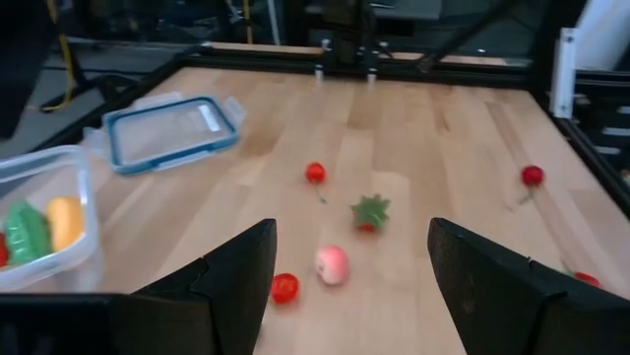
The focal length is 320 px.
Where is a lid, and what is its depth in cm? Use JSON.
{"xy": [162, 134], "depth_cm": 47.5}
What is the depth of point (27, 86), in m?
0.191
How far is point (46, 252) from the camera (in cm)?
28.1
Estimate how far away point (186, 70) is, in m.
0.696
